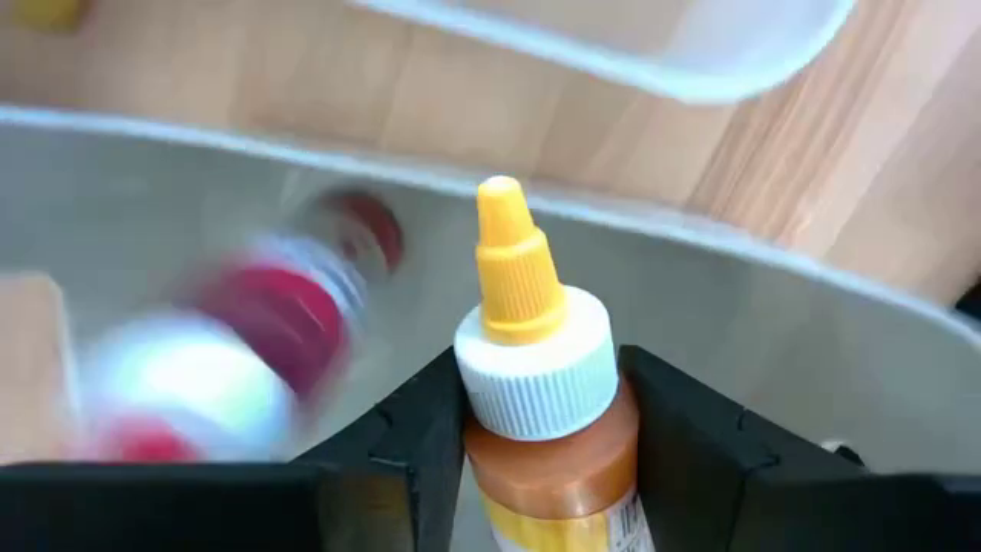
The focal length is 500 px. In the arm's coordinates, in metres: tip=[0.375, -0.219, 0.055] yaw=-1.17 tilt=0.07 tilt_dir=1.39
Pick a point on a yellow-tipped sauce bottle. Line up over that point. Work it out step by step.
Yellow-tipped sauce bottle: pixel (535, 382)
Where the gripper would land: (540, 367)
Error right in the image ≈ -0.002 m
Error up in the image ≈ 0.013 m (measured in the arm's xy plane; from this camera angle, the point appears below the landing spot)
Image right, in the arm's axes = (cos(yaw), sin(yaw)) = (cos(-1.17), sin(-1.17)) = (0.390, -0.921)
Image up, in the arm's axes = (-sin(yaw), cos(yaw)) = (0.921, 0.390)
Move = error right · image right + error up · image up = -0.002 · (0.390, -0.921) + 0.013 · (0.921, 0.390) = (0.011, 0.007) m
Target = tip + move = (0.375, -0.219) + (0.011, 0.007) = (0.386, -0.212) m
Length of the move = √(0.011² + 0.007²) = 0.013 m
Already lined up (within 0.02 m)? 0.013 < 0.02, so yes
